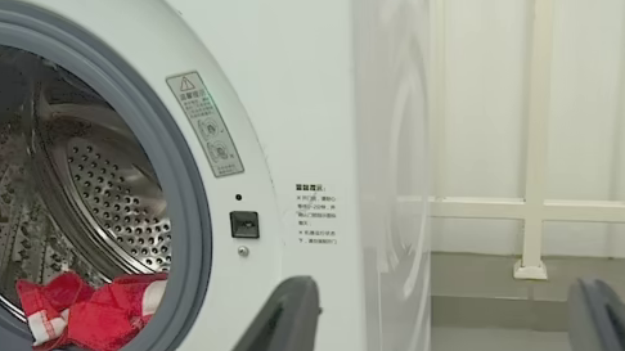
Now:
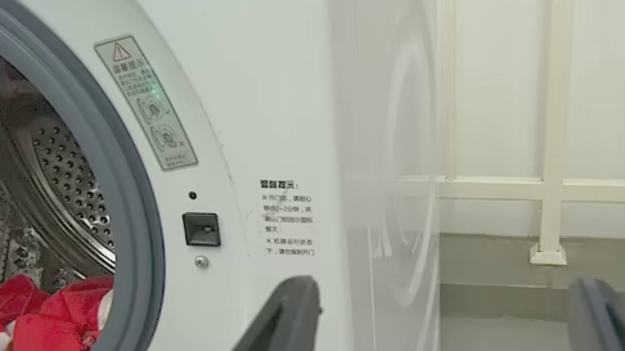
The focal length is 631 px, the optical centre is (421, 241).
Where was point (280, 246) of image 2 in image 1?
[310, 236]
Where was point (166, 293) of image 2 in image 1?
[212, 278]
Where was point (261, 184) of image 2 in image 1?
[296, 187]
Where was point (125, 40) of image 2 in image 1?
[191, 75]
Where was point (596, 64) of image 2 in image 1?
[573, 95]
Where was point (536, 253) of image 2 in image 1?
[519, 269]
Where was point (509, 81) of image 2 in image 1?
[495, 110]
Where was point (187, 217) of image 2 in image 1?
[233, 215]
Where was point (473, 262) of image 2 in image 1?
[460, 277]
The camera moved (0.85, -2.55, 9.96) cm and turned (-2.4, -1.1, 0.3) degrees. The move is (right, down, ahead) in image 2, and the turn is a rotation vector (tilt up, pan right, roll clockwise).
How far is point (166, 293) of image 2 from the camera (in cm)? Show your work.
Match in image 1: (212, 278)
Lens distortion: small
Without the rotation = (212, 278) rotated by (2.4, 1.1, -0.3) degrees = (226, 252)
Disparity in x = 226 - 166 = 60 px
Pixels from centre = 226 - 421 = -195 px
Depth = (focal length * move right - pixels from centre * move ahead) / disparity = (631 * 0.85 - (-195) * 9.96) / 60 = (536.35 - (-1942.2)) / 60 = 2478.55 / 60 = 41.3 cm
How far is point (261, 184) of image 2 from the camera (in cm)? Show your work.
Match in image 1: (296, 187)
Lens distortion: small
Without the rotation = (296, 187) rotated by (2.4, 1.1, -0.3) degrees = (308, 161)
Disparity in x = 308 - 261 = 47 px
Pixels from centre = 308 - 421 = -113 px
Depth = (focal length * move right - pixels from centre * move ahead) / disparity = (631 * 0.85 - (-113) * 9.96) / 47 = (536.35 - (-1125.48)) / 47 = 1661.83 / 47 = 35.4 cm
